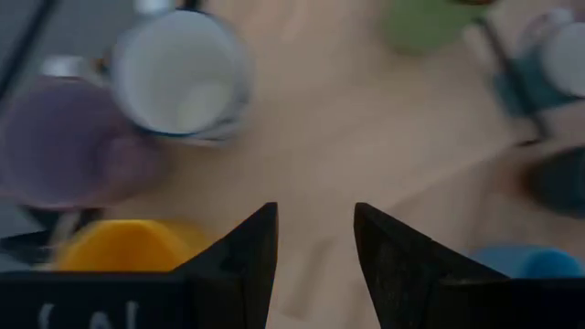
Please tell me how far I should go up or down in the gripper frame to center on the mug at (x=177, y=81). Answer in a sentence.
In the wrist view, the vertical jog that puts the tool tip in line with the mug at (x=177, y=81) is 4.3 cm up.
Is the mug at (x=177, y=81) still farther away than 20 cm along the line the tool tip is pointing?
no
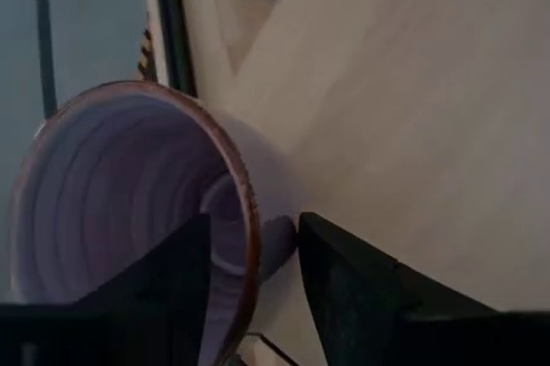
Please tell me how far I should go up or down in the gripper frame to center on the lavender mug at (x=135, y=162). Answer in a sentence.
In the wrist view, the vertical jog that puts the tool tip in line with the lavender mug at (x=135, y=162) is 0.7 cm up.
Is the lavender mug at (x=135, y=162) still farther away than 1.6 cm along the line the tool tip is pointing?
yes
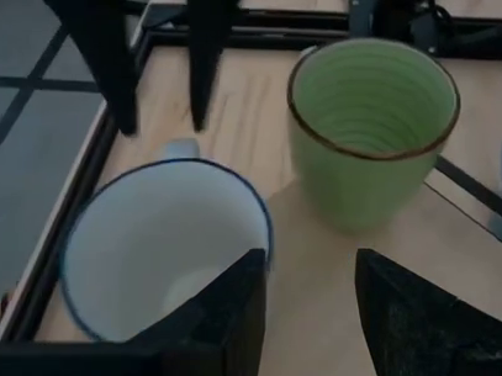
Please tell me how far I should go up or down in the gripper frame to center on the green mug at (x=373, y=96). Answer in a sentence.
In the wrist view, the vertical jog that puts the tool tip in line with the green mug is 3.2 cm up.
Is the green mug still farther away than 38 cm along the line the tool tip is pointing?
no
